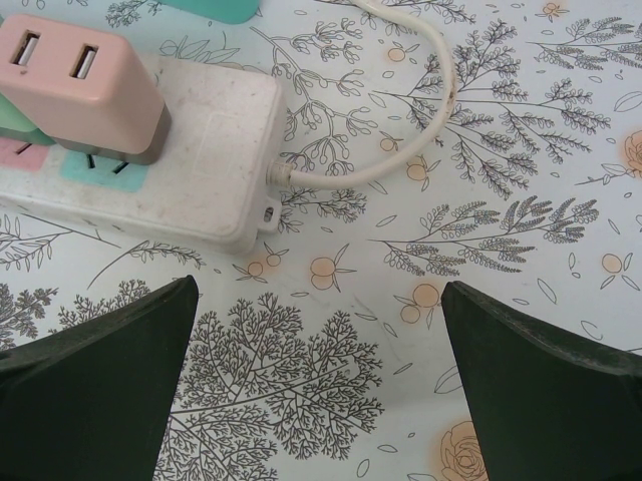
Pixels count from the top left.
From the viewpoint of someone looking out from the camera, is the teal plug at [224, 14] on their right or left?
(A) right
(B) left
(B) left
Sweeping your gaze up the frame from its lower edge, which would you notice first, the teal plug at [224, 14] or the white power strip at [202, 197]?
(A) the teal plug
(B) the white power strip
(B) the white power strip
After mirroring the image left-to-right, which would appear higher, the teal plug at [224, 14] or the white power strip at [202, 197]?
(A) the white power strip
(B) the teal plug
(B) the teal plug
